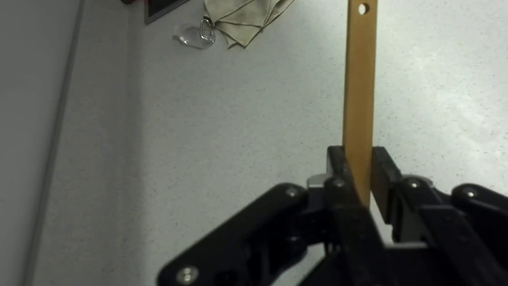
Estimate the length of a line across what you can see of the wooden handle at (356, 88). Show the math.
True span ≈ 1.3 cm
Opposite edges: (344, 88), (373, 89)
Span in pixels = √((373 − 344)² + (89 − 88)²) = 29 px
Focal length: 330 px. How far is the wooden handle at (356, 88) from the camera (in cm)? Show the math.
Depth = focal length × true span / span in pixels = 330 × 1.3 / 29 = 14.8 cm
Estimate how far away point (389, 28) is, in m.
0.449
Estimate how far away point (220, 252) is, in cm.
9.1
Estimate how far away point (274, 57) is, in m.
0.504
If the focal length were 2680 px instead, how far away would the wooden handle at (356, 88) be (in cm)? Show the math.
Depth = focal length × true span / span in pixels = 2680 × 1.3 / 29 = 120.1 cm
